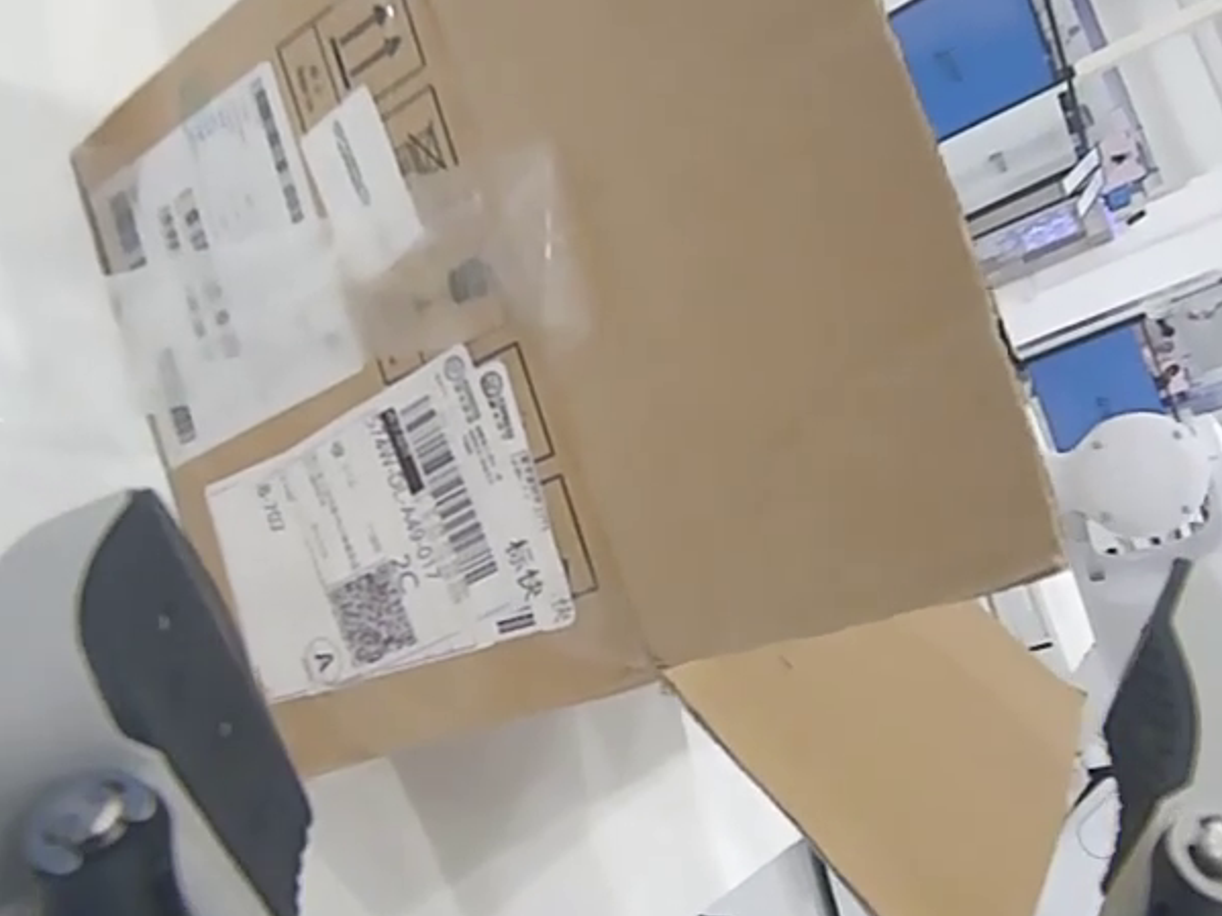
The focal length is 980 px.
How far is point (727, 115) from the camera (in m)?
0.226
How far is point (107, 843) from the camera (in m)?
0.075
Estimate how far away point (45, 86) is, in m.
0.337
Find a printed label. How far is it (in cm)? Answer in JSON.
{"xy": [390, 543], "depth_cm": 28.8}
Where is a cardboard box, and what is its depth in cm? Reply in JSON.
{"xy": [553, 304], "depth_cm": 25.4}
